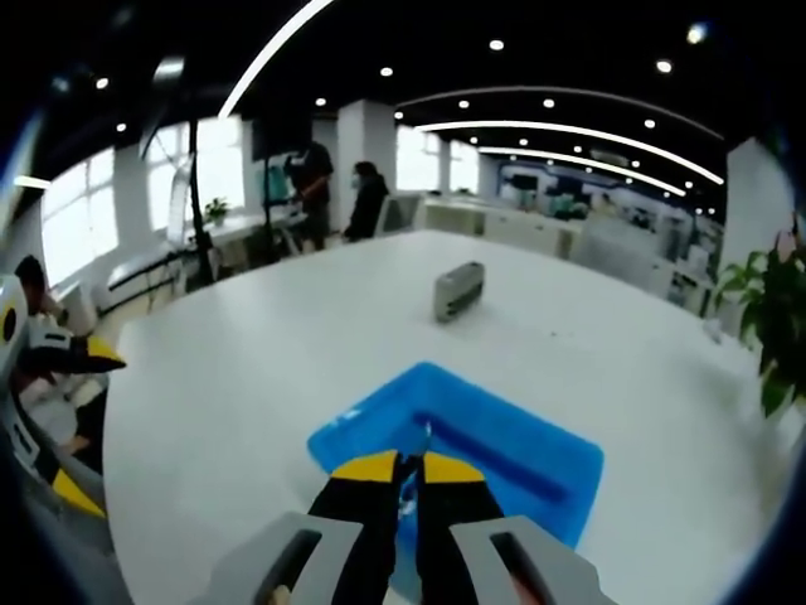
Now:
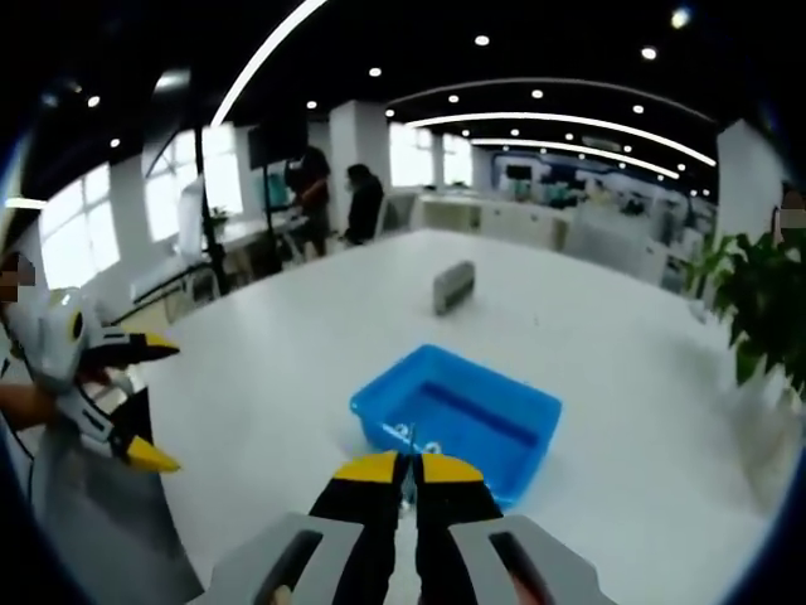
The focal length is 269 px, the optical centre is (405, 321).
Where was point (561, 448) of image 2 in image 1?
hidden
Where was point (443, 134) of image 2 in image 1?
[451, 140]
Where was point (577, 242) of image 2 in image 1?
[582, 254]
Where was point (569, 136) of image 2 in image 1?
[578, 149]
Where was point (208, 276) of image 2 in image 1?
[202, 267]
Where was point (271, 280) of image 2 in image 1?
[261, 272]
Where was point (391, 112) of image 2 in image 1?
[399, 115]
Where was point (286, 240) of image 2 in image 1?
[285, 235]
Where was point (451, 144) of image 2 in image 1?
[458, 151]
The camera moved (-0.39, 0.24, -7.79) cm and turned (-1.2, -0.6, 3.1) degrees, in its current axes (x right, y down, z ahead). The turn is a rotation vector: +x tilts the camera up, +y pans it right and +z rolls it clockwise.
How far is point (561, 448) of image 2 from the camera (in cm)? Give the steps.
Same point in image 1: hidden, so can't triangulate
Depth by eye: about 22.6 cm
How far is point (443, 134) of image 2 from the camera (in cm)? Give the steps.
Same point in image 1: (451, 140)
Lens distortion: too large to triangulate
Depth by eye: about 468.8 cm
